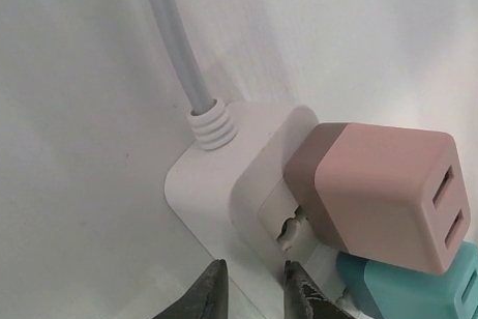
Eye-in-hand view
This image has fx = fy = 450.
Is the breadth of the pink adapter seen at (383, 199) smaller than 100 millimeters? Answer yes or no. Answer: Yes.
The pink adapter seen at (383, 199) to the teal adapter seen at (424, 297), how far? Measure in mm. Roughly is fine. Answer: Roughly 46 millimeters.
